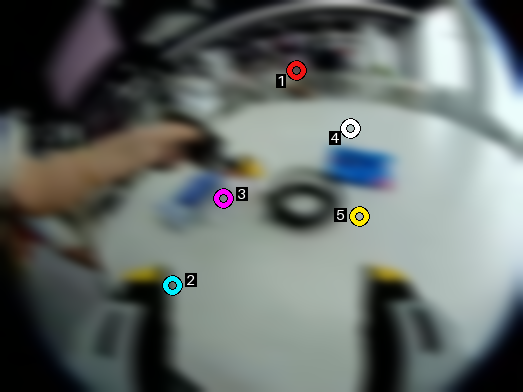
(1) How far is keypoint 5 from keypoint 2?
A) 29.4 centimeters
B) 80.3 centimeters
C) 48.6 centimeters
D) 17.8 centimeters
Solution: A) 29.4 centimeters
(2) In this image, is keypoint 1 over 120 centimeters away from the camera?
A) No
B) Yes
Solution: B) Yes
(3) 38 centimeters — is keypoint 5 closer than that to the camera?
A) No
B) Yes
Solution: B) Yes
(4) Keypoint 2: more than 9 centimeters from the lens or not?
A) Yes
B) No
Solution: A) Yes
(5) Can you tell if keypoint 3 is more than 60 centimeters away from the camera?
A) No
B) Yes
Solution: A) No
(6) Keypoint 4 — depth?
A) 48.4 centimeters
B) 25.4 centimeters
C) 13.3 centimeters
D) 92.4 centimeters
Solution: A) 48.4 centimeters
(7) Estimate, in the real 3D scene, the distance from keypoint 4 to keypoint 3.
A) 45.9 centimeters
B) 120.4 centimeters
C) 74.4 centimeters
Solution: A) 45.9 centimeters
